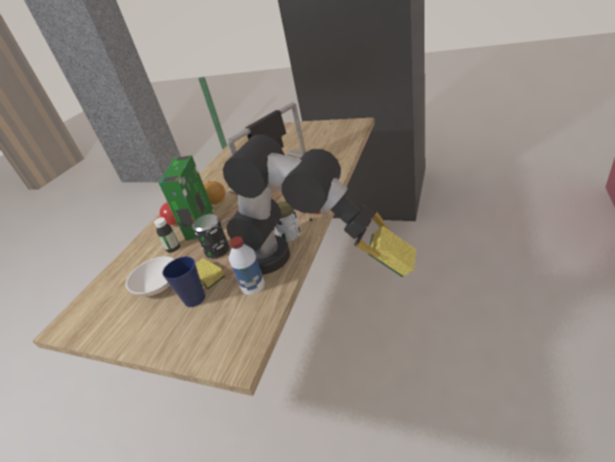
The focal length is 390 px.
the sponge located at [393, 251] depth from viewpoint (cm): 86.1
farther one between the box located at [185, 194] and the surface at [293, 150]: surface at [293, 150]
direct distance the can located at [211, 236]–the bottle located at [245, 267] (cm): 19.8
